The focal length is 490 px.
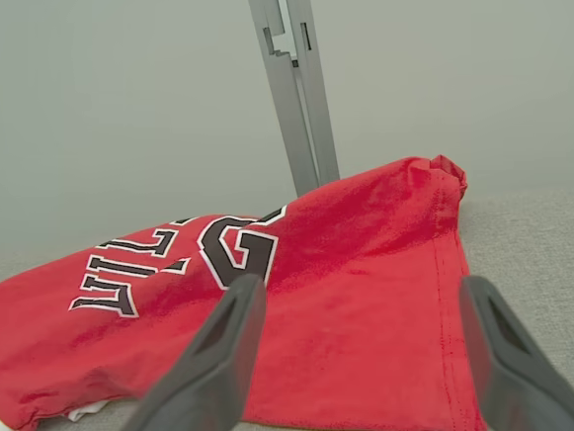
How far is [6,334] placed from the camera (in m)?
0.343

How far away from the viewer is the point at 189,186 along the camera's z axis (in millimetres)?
814

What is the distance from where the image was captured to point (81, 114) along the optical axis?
78.8cm

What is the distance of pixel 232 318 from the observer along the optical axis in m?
0.094

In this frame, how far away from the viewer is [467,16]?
614 millimetres

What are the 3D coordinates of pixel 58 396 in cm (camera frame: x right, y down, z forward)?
(-12.8, 10.2, 28.2)

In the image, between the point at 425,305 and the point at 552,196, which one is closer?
the point at 425,305

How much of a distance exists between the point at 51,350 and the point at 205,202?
51.2 cm

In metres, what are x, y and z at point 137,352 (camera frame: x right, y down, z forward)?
(-0.084, 0.078, 0.284)

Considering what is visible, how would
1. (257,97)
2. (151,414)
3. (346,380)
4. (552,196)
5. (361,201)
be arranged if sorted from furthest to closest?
(257,97), (552,196), (361,201), (346,380), (151,414)

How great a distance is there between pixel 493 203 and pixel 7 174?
0.791m

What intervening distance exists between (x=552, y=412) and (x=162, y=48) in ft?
2.393

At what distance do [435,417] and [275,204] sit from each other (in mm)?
588

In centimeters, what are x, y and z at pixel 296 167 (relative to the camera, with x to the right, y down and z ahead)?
(1.7, -7.3, 76.5)

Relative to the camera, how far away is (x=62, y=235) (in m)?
0.907

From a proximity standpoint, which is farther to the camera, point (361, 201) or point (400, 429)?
point (361, 201)

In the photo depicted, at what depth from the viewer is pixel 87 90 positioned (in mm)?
769

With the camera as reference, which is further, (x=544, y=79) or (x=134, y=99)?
(x=134, y=99)

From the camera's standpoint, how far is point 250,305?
0.323ft

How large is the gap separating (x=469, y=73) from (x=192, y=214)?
0.482 meters

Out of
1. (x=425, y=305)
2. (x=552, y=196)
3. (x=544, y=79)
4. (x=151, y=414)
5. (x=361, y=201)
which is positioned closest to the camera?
(x=151, y=414)

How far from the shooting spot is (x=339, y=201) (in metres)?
0.368

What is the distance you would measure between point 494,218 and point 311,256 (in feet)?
0.531
